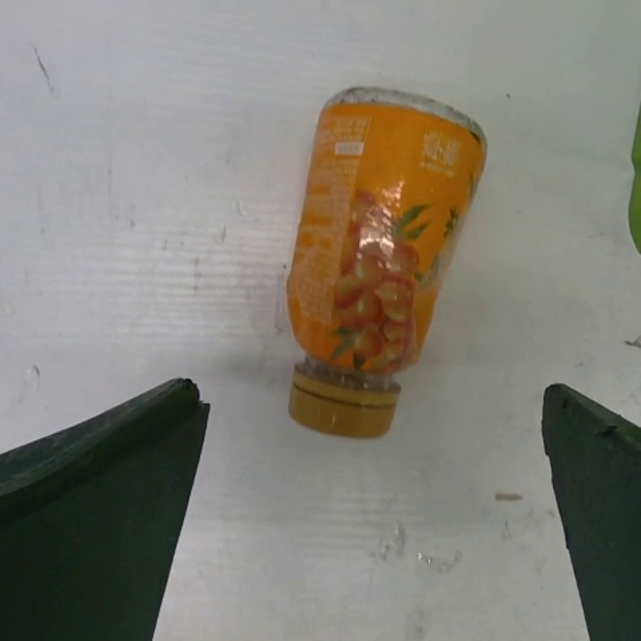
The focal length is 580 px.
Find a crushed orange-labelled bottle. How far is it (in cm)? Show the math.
Pixel: (398, 159)
Endpoints: (307, 425), (417, 94)
Span in the image = √((417 − 307)² + (425 − 94)²) = 349 px
Physical span ≈ 11.7 cm
Distance = focal length × physical span ÷ span in the image = 580 × 11.7 ÷ 349 = 19.4 cm
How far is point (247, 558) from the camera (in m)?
0.240
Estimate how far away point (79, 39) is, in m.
0.222
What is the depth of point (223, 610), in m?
0.239
